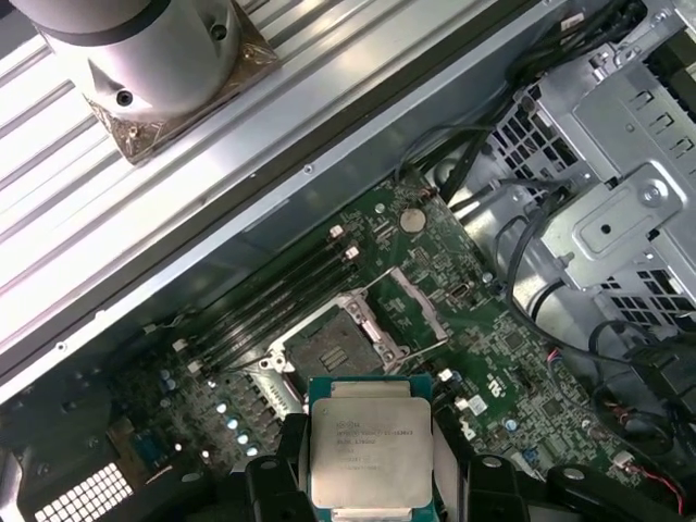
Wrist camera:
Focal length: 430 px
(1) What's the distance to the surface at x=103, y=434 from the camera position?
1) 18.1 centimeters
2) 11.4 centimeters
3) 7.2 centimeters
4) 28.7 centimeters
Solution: 4)
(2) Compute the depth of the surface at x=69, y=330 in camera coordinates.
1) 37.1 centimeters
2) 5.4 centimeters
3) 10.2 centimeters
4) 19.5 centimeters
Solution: 4)
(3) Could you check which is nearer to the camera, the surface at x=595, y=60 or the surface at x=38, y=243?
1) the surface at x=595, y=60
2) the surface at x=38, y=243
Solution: 1)
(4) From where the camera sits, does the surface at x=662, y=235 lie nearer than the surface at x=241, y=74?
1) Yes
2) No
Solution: 1)
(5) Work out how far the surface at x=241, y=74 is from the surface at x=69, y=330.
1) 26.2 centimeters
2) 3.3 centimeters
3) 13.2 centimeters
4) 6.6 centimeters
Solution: 1)
